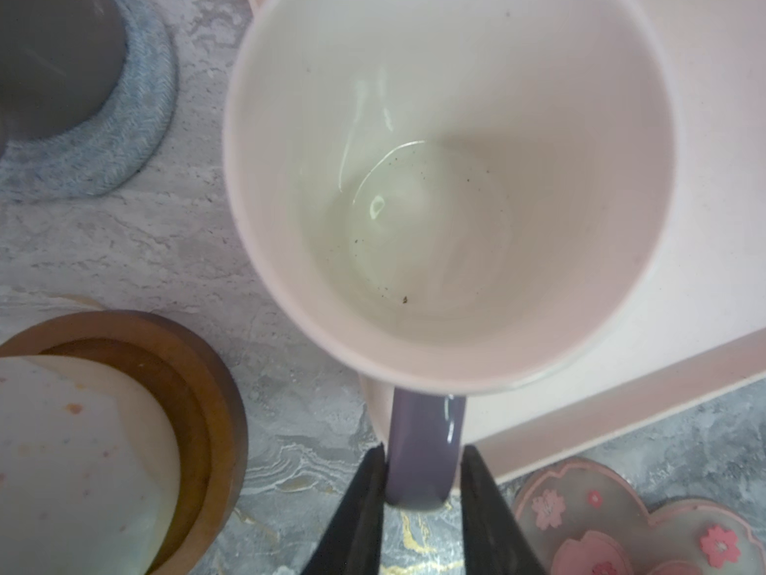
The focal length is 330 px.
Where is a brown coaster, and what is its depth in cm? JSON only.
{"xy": [138, 342], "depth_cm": 13.1}
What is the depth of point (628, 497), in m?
0.15
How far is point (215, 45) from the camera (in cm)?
15.0
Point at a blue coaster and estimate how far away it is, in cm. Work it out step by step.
Pixel: (82, 162)
Endpoints: (46, 199), (162, 21)
Apparent span = √((162 − 46)² + (199 − 21)²) = 212 px
Real span ≈ 8.6 cm
Distance from the camera = focal length × real span / apparent span = 330 × 8.6 / 212 = 13.4 cm
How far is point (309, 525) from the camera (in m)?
0.14
